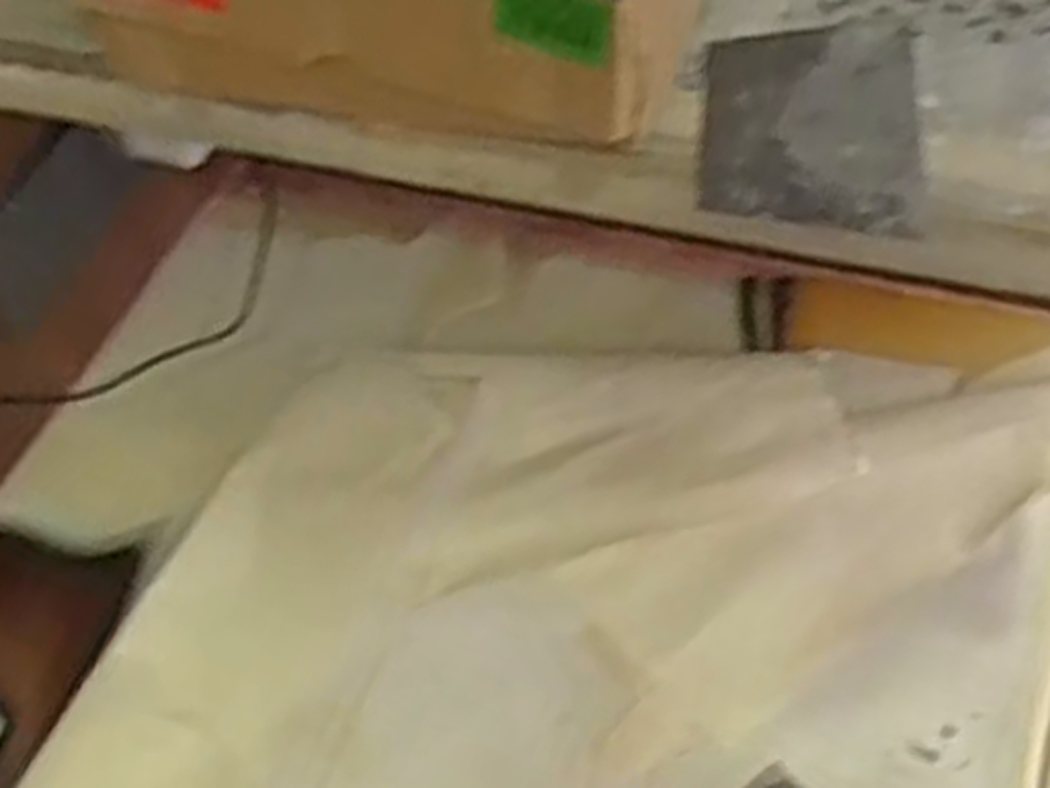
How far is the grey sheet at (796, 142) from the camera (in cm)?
60.8
